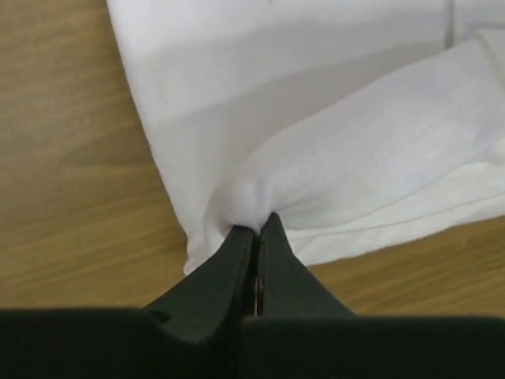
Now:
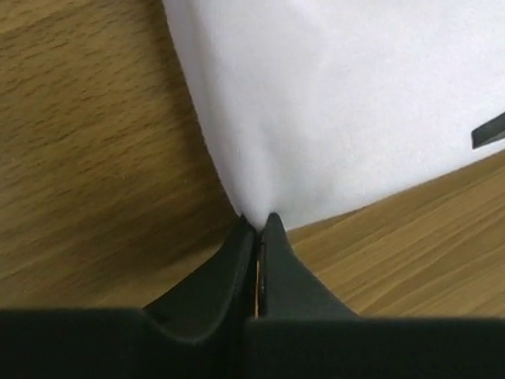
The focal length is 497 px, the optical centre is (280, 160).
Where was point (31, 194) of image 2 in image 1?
out of view
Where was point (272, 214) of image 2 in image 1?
on the gripper
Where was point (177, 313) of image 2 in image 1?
on the gripper
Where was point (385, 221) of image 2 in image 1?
hidden
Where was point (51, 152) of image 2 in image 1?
[2, 35]
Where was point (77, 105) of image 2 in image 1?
[21, 4]
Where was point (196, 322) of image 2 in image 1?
on the gripper
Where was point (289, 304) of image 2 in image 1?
on the gripper
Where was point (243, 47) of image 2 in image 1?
out of view
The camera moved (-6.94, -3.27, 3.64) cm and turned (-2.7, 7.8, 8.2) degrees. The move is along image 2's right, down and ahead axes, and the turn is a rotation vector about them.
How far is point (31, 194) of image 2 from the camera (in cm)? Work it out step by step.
Same point in image 1: out of view, so can't triangulate
Estimated depth: about 11.8 cm
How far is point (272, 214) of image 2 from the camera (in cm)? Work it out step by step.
Same point in image 1: it moves with the camera, so can't triangulate
Estimated depth: about 14.0 cm
